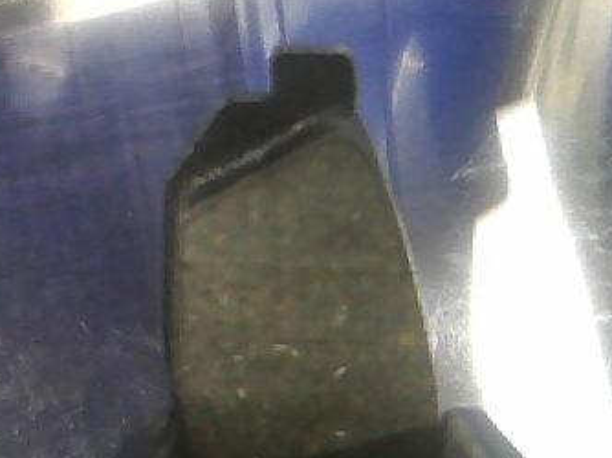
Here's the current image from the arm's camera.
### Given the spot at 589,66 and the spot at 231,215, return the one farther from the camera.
The spot at 589,66 is more distant.

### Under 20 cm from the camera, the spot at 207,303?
Yes

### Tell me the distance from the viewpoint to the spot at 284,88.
I'd estimate 11.3 cm.

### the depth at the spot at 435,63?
Roughly 55.8 cm from the viewpoint.

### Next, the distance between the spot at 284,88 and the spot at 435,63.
About 46.0 cm, straight-line.

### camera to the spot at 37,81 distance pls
I'd estimate 51.2 cm.

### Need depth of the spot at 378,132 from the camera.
50.0 cm, roughly.

